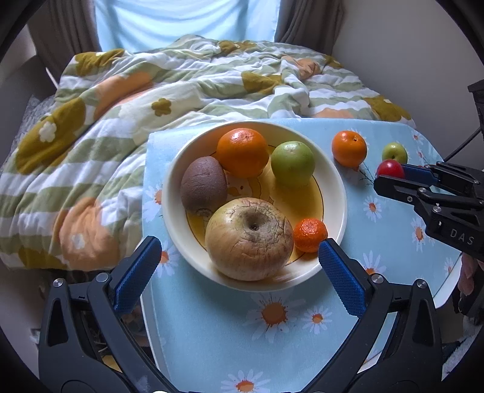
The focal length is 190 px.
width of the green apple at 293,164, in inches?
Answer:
roughly 2.0 in
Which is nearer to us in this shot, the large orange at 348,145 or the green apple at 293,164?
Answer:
the green apple
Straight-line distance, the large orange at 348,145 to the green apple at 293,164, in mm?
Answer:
roughly 109 mm
